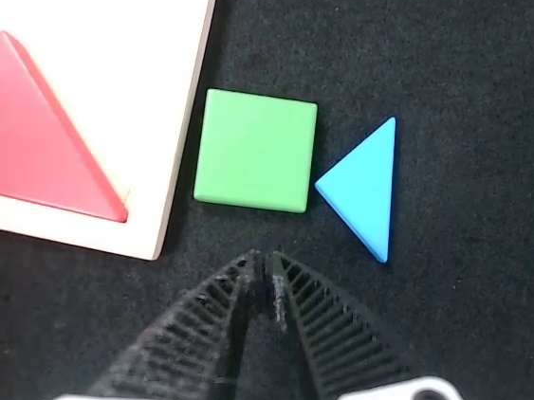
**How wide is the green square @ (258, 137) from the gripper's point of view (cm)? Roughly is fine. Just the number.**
4

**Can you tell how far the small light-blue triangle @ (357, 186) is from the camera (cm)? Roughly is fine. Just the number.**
14

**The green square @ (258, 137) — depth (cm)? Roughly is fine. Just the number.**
14

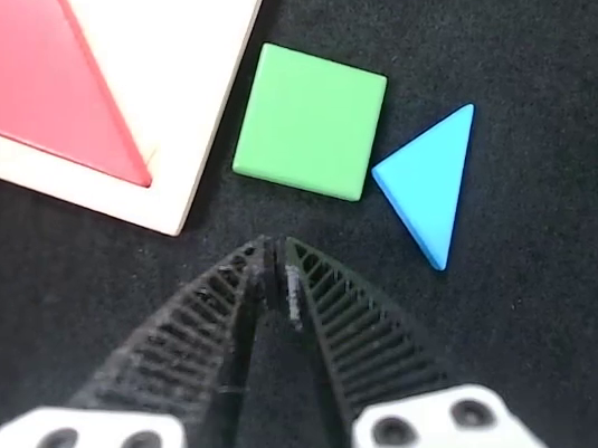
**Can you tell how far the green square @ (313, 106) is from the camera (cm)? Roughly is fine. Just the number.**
14

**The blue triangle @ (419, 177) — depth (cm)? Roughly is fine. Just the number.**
15

